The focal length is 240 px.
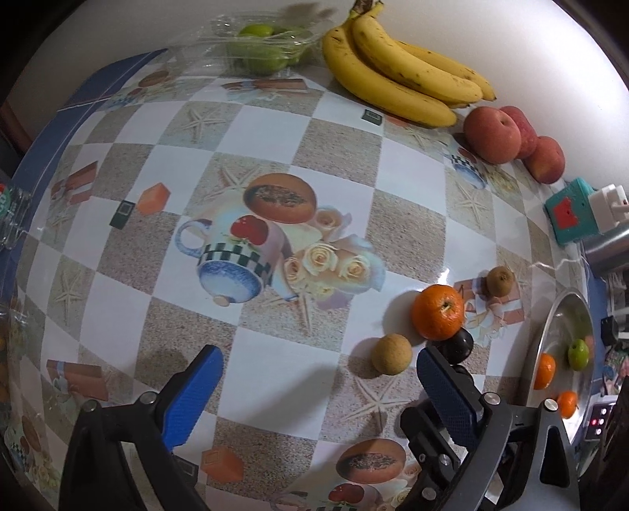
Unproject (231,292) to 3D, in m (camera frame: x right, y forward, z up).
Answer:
(-0.056, 0.148, -0.010)

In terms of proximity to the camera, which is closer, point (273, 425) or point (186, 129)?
point (273, 425)

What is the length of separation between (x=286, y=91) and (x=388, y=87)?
0.343 ft

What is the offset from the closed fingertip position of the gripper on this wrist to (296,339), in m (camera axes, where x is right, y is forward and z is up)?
(-0.013, 0.017, -0.004)

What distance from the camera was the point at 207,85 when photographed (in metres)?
0.187

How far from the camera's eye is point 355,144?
0.184 m

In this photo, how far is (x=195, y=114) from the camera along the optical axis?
172mm

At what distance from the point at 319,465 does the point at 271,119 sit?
0.278 meters

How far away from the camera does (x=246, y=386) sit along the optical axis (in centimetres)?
13.5

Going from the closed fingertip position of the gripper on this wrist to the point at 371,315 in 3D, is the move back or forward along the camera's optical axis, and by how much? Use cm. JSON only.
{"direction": "forward", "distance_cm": 2.7}

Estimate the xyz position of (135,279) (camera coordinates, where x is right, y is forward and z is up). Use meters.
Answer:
(-0.132, 0.139, -0.002)

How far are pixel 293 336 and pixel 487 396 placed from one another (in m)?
0.114

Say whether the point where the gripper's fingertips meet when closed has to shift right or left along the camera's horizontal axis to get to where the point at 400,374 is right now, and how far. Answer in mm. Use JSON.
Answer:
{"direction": "right", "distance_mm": 56}

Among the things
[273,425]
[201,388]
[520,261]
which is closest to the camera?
[201,388]

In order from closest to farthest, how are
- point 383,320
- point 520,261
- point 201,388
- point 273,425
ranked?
point 201,388, point 273,425, point 383,320, point 520,261

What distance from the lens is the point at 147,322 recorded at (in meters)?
0.134

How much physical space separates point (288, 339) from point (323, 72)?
0.975ft

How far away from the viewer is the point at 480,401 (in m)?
0.065

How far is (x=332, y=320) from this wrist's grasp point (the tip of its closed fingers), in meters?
0.025

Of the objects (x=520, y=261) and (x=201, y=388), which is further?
(x=520, y=261)

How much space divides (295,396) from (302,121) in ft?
0.719

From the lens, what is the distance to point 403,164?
0.611ft

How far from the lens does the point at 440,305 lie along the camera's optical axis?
134 millimetres

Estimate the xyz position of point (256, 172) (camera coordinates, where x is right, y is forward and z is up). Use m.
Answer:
(-0.047, 0.168, 0.079)

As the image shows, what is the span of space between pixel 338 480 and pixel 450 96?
357mm

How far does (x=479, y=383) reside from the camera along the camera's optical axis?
156 millimetres
